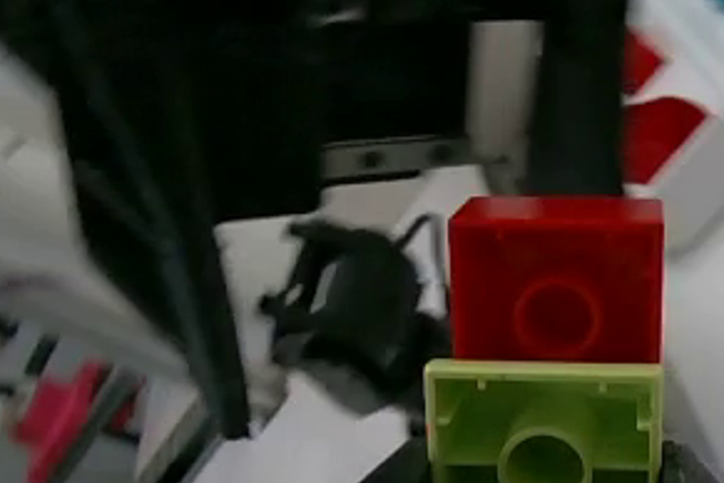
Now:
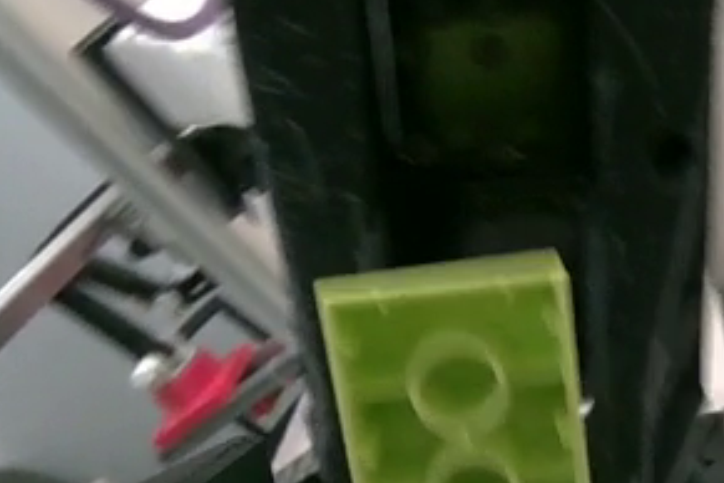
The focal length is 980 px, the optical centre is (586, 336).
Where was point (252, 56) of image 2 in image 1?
moved
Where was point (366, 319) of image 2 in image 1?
moved
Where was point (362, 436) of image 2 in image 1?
moved
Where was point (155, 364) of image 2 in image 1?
out of view
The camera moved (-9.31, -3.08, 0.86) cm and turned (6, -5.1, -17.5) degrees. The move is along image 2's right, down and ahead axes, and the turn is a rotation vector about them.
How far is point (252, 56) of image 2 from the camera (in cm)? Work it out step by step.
Match in image 1: it moved, so can't triangulate
Depth by eye ≈ 15.5 cm
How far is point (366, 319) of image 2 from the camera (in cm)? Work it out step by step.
Match in image 1: it moved, so can't triangulate
Depth by eye ≈ 12.6 cm
